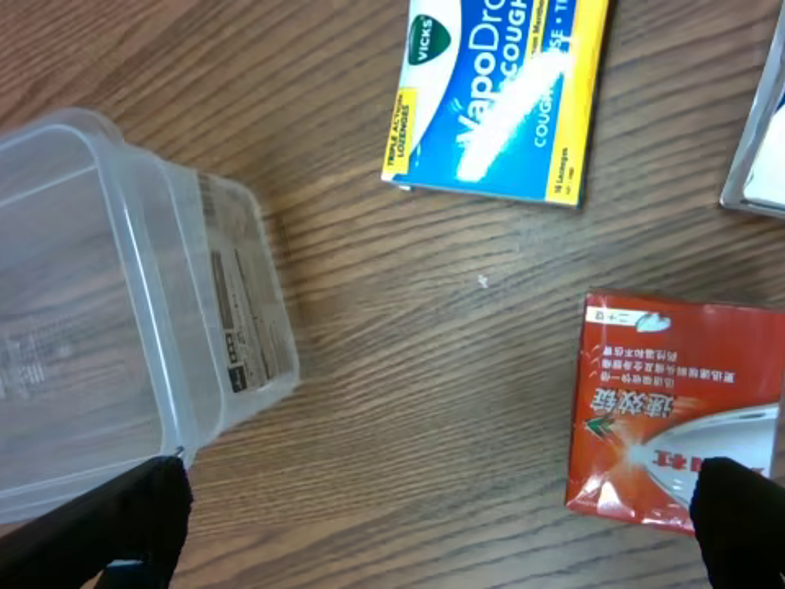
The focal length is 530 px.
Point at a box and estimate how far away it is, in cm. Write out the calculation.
Location: (684, 360)
Endpoints: (663, 527), (690, 302)
Span in the image = sqrt((690 - 663)^2 + (527 - 302)^2) = 227 px
Real span ≈ 8.6 cm
Distance from the camera = focal length * real span / span in the image = 530 * 8.6 / 227 = 20.1 cm
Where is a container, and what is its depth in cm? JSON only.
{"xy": [105, 349], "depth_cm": 30.4}
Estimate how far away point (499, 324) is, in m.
0.241
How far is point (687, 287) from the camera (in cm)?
21.9
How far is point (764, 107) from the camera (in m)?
0.204
